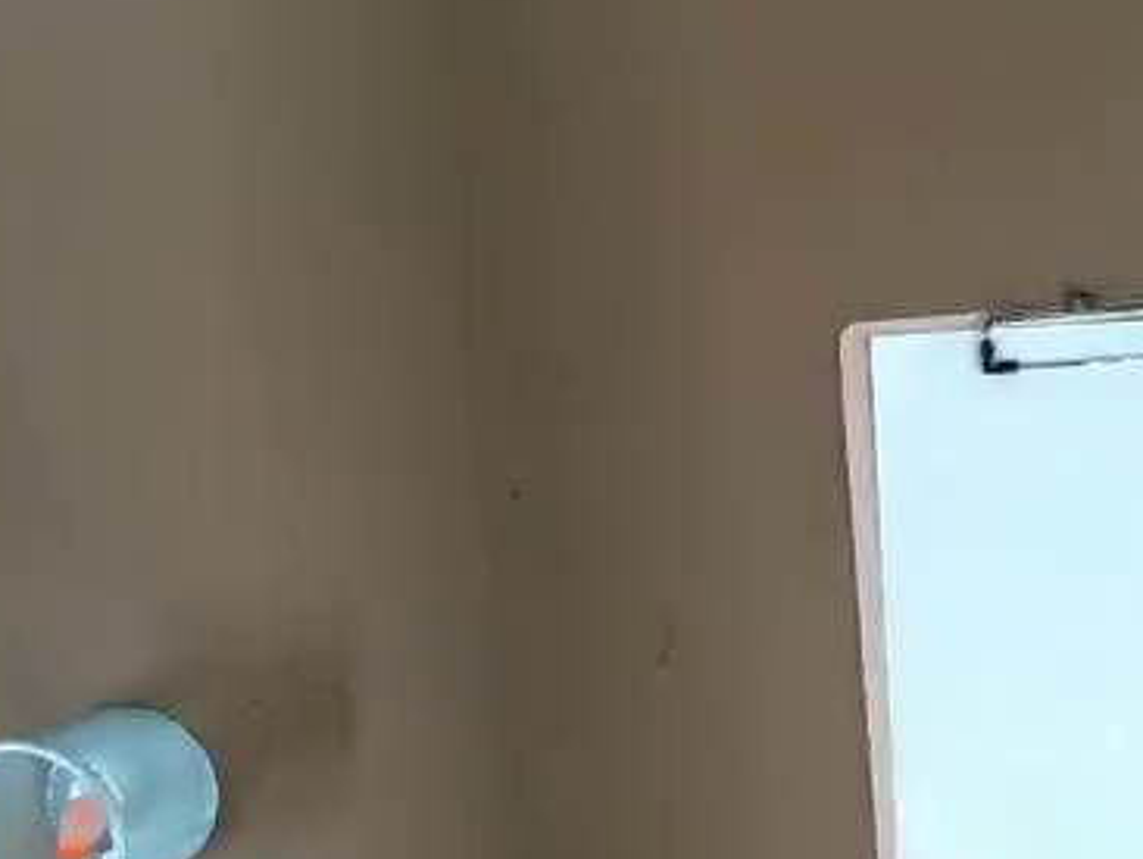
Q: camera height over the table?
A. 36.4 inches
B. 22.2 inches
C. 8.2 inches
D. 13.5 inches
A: B. 22.2 inches
